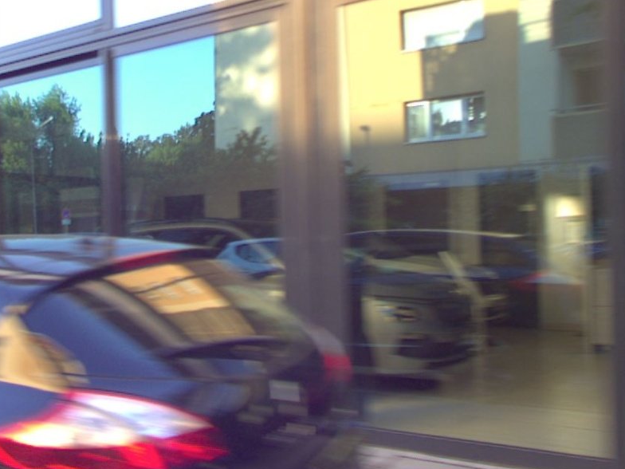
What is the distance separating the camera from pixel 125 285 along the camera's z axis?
2.36 metres

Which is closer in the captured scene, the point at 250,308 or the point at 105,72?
the point at 250,308

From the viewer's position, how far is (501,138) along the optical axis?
16.2 feet

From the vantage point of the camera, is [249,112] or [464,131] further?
[249,112]

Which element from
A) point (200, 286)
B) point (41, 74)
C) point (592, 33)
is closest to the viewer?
point (200, 286)

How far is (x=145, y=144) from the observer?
1485 centimetres

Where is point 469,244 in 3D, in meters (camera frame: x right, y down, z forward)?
(0.90, 0.06, 5.09)

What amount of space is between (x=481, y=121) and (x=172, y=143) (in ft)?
34.0

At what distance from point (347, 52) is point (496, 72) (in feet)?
3.09

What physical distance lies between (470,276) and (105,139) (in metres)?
2.94

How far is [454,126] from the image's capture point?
5.06m

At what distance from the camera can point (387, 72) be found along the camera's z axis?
25.8 meters

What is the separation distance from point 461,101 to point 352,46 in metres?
0.82

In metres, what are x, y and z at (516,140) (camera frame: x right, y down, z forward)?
(1.12, -0.52, 4.95)

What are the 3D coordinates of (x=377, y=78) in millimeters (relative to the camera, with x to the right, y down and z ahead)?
(1878, -4677, 25801)

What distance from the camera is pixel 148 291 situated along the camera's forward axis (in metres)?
2.41

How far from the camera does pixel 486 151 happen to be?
504 centimetres

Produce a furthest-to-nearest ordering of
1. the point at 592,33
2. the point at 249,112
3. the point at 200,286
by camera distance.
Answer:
1. the point at 249,112
2. the point at 592,33
3. the point at 200,286

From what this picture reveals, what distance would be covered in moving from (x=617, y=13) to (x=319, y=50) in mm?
1711

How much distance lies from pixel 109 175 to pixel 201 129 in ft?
205

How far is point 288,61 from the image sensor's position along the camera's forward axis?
5.58m

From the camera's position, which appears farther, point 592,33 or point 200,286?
point 592,33

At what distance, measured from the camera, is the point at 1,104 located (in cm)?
702
